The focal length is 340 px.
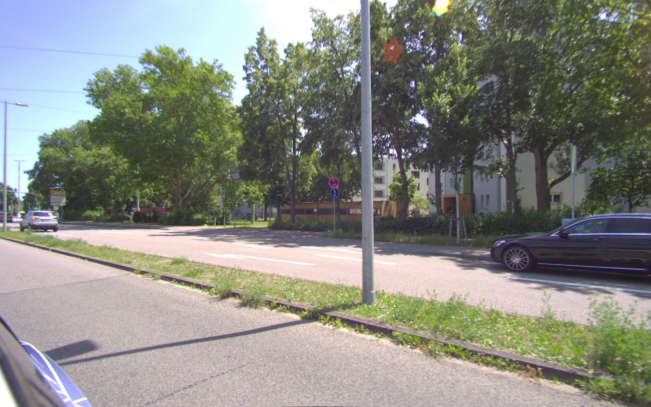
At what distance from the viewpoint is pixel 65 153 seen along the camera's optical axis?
54296 mm

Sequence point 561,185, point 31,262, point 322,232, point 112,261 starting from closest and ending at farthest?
point 112,261 → point 31,262 → point 322,232 → point 561,185

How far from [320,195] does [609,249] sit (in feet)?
144

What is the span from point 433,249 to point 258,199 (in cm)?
2817

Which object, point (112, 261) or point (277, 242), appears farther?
point (277, 242)

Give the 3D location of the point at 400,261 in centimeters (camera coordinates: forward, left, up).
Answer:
(1041, -248, -177)

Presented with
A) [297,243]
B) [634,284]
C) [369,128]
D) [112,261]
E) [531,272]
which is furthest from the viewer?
[297,243]

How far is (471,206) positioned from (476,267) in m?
38.2

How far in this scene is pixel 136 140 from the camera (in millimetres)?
35403

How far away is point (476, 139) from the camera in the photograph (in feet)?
45.4

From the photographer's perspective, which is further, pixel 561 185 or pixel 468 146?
pixel 561 185

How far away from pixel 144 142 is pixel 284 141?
16.4m

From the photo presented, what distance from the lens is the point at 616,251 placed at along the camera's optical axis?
7.26 metres

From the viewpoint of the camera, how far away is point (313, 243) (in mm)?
17517

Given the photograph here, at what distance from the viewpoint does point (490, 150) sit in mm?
17801

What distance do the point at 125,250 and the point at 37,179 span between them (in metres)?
60.5

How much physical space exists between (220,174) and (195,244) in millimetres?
31545

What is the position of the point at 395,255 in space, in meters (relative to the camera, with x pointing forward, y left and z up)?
(12.14, -2.70, -1.85)

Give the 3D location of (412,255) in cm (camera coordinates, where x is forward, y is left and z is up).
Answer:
(1217, -330, -186)

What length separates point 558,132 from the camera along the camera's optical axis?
16120mm

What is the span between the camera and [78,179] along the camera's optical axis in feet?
185

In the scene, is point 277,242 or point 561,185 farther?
point 561,185

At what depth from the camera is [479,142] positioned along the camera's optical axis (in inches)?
550
